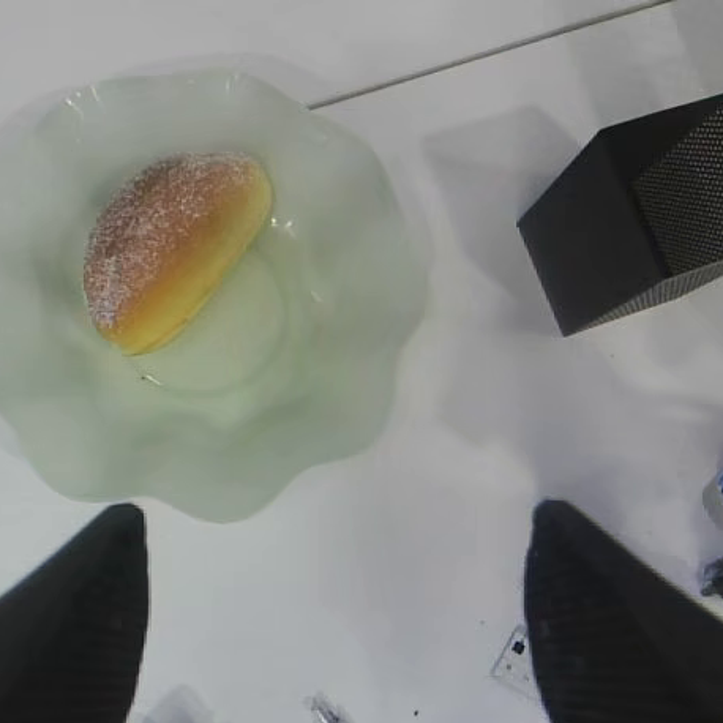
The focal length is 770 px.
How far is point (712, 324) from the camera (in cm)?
44.2
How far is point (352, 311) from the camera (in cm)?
40.3
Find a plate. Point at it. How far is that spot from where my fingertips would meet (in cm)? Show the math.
Where the fingertips would meet: pixel (339, 556), depth ≈ 12.0 cm
Plate: pixel (26, 411), depth ≈ 35.1 cm
Ahead = object depth − fingertip depth = 35.1 − 12.0 = 23.1 cm
Right of the fingertips ≈ -13.6 cm
Down from the fingertips ≈ -0.5 cm
Distance = √(ahead² + right² + down²) = √(23.1² + (-13.6)² + (-0.5)²) = 26.8 cm
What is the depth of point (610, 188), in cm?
34.0
